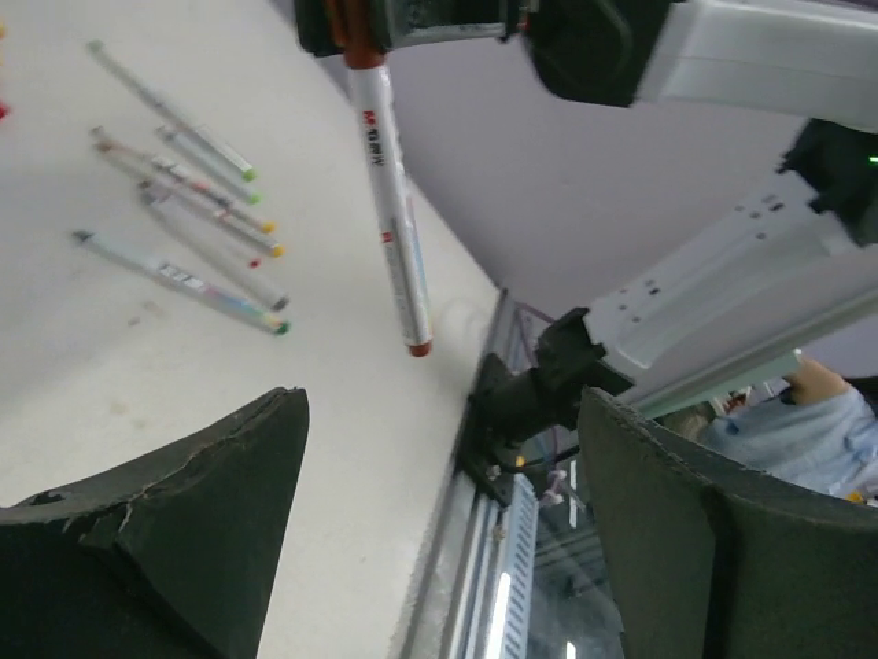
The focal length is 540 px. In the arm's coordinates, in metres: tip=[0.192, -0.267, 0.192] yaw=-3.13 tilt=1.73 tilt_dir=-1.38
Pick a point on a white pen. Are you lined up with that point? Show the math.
White pen: at (159, 198)
Going straight down, the gripper lands at: (136, 604)
Error right in the picture ≈ -0.104 m (measured parallel to the ground, though from here the point appears right of the landing spot)
Error up in the picture ≈ 0.214 m
Picture right, in the arm's axes = (cos(yaw), sin(yaw)) = (cos(-3.13), sin(-3.13)) = (-1.000, -0.012)
Picture up, in the arm's axes = (-sin(yaw), cos(yaw)) = (0.012, -1.000)
Move = error right × picture right + error up × picture up = -0.104 × (-1.000, -0.012) + 0.214 × (0.012, -1.000) = (0.107, -0.213) m
Target = tip + move = (0.192, -0.267) + (0.107, -0.213) = (0.299, -0.480) m
Distance to move = √(0.107² + (-0.213)²) = 0.238 m
Lined up (within 0.02 m)? 0.238 ≥ 0.02, so no
